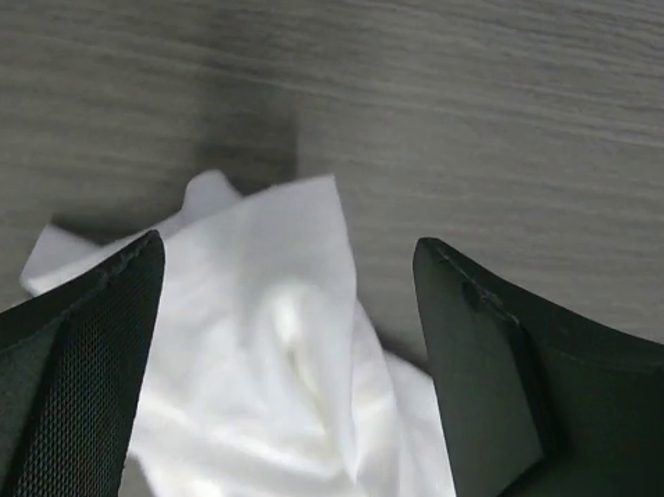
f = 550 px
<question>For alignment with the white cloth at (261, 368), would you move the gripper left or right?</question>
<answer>That's left.</answer>
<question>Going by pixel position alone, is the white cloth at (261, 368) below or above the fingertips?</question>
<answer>The white cloth at (261, 368) appears below the fingertips in the image.</answer>
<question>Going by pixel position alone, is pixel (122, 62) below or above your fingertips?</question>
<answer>In the 2D image, pixel (122, 62) is above the fingertips.</answer>
